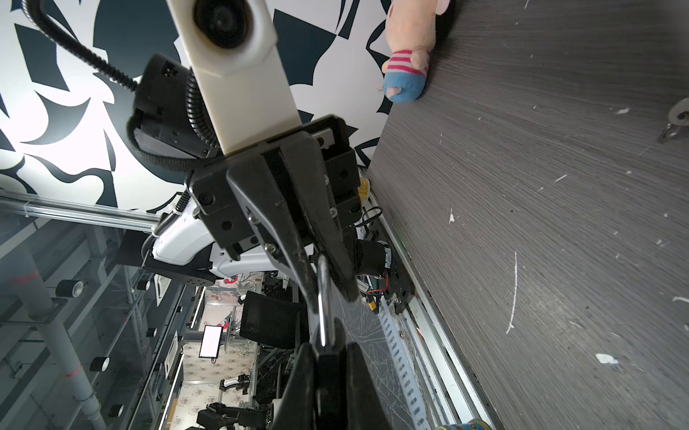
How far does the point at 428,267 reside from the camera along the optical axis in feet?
1.212

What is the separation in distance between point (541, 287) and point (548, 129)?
144 millimetres

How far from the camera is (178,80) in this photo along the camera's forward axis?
170 millimetres

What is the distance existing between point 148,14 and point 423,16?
508 mm

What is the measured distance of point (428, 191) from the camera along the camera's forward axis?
1.289ft

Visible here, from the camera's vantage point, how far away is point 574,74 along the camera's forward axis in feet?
0.732

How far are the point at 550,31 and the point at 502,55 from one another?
0.170ft

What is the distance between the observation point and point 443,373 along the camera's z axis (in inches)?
12.21

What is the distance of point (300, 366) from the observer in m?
0.078

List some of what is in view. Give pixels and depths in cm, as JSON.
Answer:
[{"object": "chrome shackle", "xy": [322, 298], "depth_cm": 8.5}, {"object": "small padlock", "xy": [327, 359], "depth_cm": 7.9}]

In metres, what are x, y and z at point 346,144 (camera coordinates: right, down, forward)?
(0.011, -0.044, 0.154)

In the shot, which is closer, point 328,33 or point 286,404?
point 286,404

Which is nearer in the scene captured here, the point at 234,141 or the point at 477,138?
the point at 234,141

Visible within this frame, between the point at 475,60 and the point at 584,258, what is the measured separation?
27.7 cm

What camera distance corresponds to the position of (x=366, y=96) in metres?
0.610

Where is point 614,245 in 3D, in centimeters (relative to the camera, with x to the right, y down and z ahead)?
(21.6, 2.0, 18.2)

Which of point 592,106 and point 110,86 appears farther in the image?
point 110,86

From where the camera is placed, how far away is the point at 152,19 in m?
0.469
